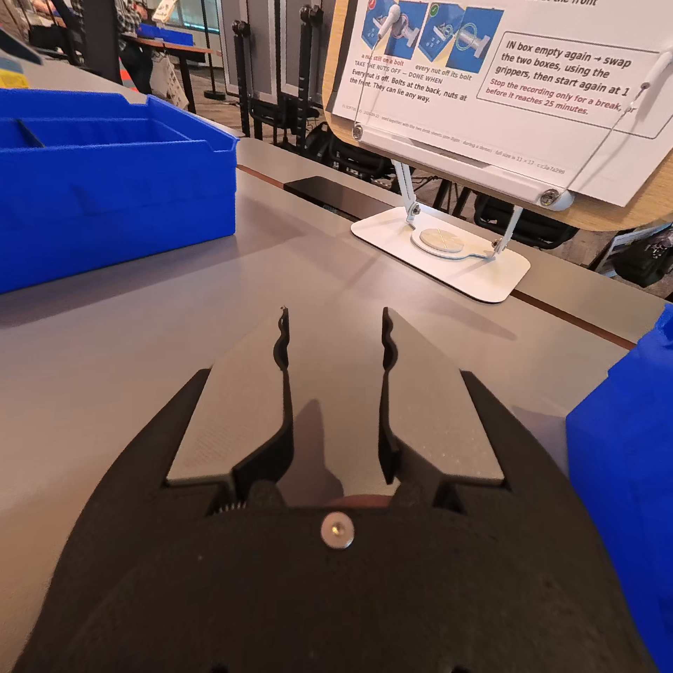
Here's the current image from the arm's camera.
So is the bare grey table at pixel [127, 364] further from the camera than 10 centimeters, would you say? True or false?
True
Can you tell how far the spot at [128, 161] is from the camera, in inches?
9 inches
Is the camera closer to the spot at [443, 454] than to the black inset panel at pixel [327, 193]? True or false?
True
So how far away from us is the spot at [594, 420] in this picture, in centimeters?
18 centimeters
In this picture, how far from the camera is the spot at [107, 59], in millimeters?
1513 millimeters
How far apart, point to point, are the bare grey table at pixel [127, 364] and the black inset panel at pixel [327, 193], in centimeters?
42 centimeters
